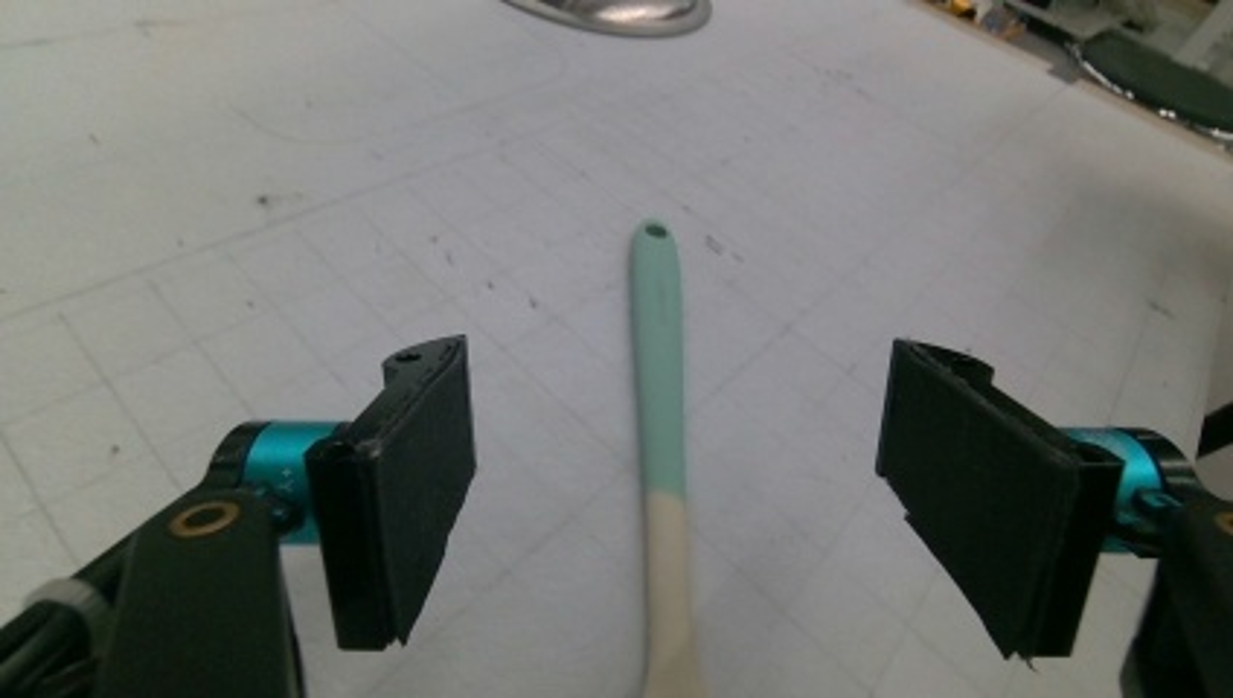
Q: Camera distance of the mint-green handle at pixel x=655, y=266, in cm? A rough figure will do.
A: It's roughly 20 cm from the lens.
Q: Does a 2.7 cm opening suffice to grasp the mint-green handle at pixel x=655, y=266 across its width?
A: yes
